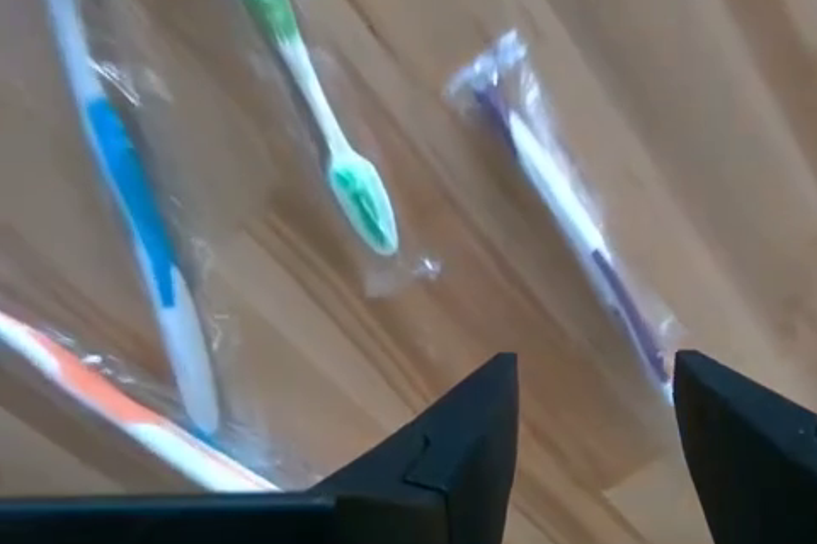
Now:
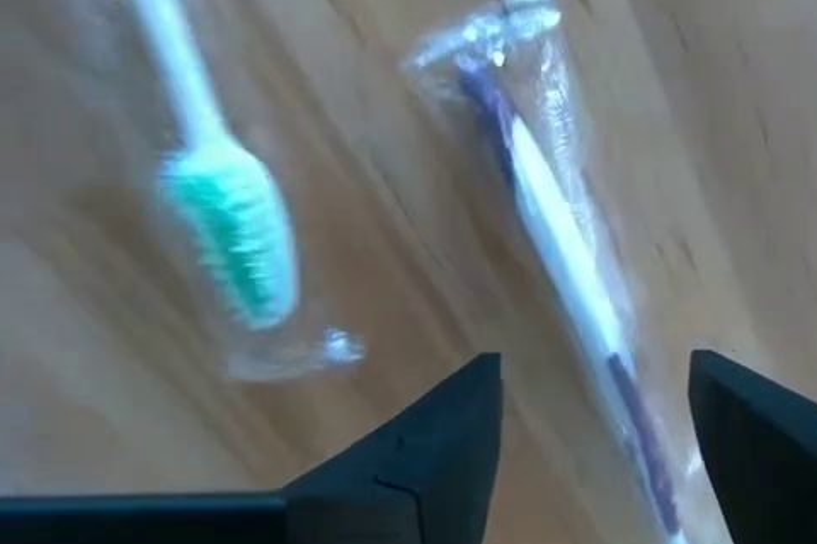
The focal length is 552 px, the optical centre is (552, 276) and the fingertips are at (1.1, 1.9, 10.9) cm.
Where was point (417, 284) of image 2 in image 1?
[466, 223]
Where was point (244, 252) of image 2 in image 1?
[369, 212]
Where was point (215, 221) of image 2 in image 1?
[351, 196]
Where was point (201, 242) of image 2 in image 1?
[347, 210]
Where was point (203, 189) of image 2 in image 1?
[343, 177]
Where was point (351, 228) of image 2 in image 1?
[424, 193]
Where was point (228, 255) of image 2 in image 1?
[361, 214]
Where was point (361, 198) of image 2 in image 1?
[427, 173]
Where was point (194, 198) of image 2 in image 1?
[339, 183]
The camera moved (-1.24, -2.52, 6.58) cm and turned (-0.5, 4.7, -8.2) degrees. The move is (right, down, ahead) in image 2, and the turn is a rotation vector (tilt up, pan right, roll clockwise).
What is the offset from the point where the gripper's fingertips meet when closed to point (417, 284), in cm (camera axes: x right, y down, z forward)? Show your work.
In image 1: (466, 223)
Lens distortion: small
Corrected for the turn = (466, 223) rotated by (0.5, -4.7, 8.2) degrees = (428, 202)
Shift in y = 202 − 284 = -82 px
Pixels from centre = 202 − 276 = -74 px
Depth = (focal length × move down − pixels from centre × move ahead) / shift = (552 × (-2.52) − (-74) × 6.58) / (-82) = (-1391.04 − (-486.92)) / (-82) = -904.12 / (-82) = 11.0 cm
Right of the camera = (x − centre x) × depth / focal length = (417 − 552) × 11.0 / 552 = -2.7 cm
Down from the camera = (y − centre y) × depth / focal length = (284 − 276) × 11.0 / 552 = 0.2 cm
Offset = (right, down, depth) − fingertips = (-2.7, 0.2, 11.0) − (1.1, 1.9, 10.9) = (-3.8, -1.7, 0.1) cm
Would the fingertips close on that exact spot? maybe
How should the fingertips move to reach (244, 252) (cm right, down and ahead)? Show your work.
In image 1: (369, 212)
Lens distortion: small
Corrected for the turn = (369, 212) rotated by (0.5, -4.7, 8.2) degrees = (329, 176)
Shift in x = 329 − 244 = 85 px
Pixels from centre = 329 − 552 = -223 px
Depth = (focal length × move right − pixels from centre × move ahead) / shift = (552 × (-1.24) − (-223) × 6.58) / 85 = (-684.48 − (-1467.34)) / 85 = 782.86 / 85 = 9.2 cm
Right of the camera = (x − centre x) × depth / focal length = (244 − 552) × 9.2 / 552 = -5.1 cm
Down from the camera = (y − centre y) × depth / focal length = (252 − 276) × 9.2 / 552 = -0.4 cm
Offset = (right, down, depth) − fingertips = (-5.1, -0.4, 9.2) − (1.1, 1.9, 10.9) = (-6.2, -2.3, -1.7) cm
Would the fingertips close on that exact spot? no
